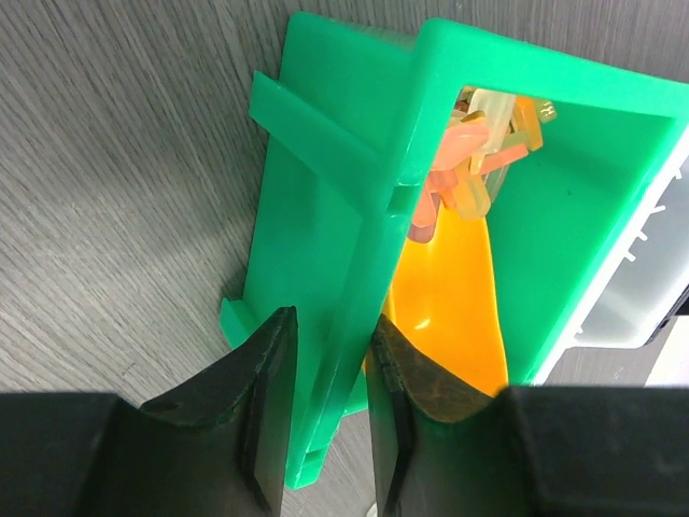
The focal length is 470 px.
depth from camera for the surface at column 140, row 305
Measure in m.
Answer:
0.173
depth from camera for the surface at column 502, row 329
Measure in m.
Answer:
0.212
depth from camera for the surface at column 216, row 172
Measure in m.
Answer:
0.161
depth from camera for the surface at column 254, row 125
Measure in m.
Answer:
0.158
